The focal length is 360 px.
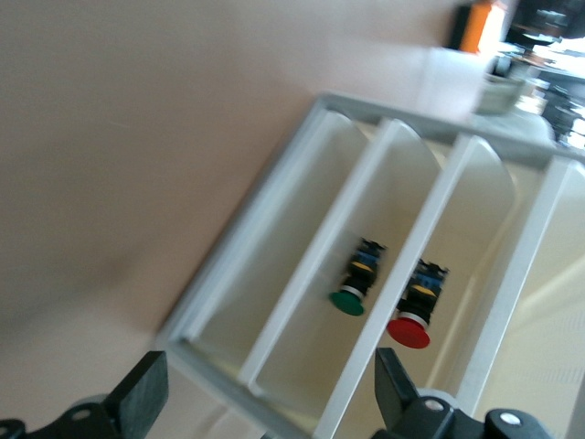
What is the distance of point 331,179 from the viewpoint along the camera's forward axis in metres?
0.356

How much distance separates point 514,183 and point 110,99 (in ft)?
1.012

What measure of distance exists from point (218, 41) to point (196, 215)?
4.99 inches

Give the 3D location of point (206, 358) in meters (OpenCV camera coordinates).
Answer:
(-0.073, 0.110, 0.289)

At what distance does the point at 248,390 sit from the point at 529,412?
238 mm

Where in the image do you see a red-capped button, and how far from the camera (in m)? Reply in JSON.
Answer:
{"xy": [416, 310], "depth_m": 0.309}

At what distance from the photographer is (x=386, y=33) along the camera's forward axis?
16.90 inches

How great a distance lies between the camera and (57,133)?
0.567 feet

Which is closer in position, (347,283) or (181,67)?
(181,67)

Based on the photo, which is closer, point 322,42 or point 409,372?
point 322,42

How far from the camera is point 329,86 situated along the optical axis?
14.60 inches

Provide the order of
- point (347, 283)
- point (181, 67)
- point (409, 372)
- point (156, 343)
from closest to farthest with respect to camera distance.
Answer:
point (181, 67)
point (156, 343)
point (347, 283)
point (409, 372)

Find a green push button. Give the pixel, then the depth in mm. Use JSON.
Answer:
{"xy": [366, 274], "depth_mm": 359}

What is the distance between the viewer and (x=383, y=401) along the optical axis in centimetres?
13.4

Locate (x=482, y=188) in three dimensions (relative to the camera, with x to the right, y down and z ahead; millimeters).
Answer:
(169, -31, 319)

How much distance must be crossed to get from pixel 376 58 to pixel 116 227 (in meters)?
0.363

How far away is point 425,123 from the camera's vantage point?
30.9 centimetres

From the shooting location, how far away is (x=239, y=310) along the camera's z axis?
0.322m

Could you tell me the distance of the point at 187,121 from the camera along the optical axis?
237mm
